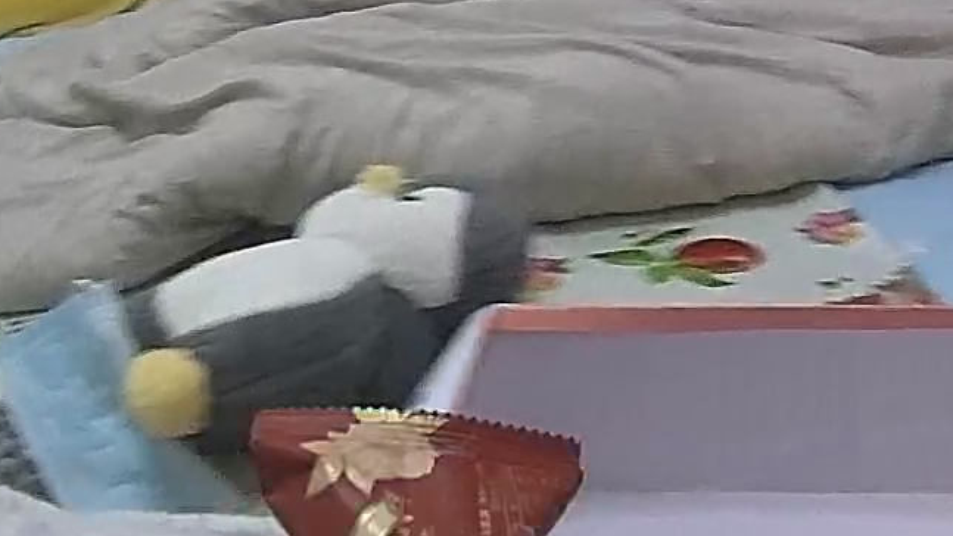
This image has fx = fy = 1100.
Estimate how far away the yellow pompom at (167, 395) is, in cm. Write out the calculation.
Actual size ≈ 4.9 cm
Opposite edges: (167, 348), (167, 438)
Size in the image = 438 - 348 = 90 px
Depth = focal length · actual size / size in the image = 1100 · 4.9 / 90 = 59.9 cm
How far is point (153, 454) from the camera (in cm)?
62.9
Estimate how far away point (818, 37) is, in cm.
100.3
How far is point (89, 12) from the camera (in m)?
1.766
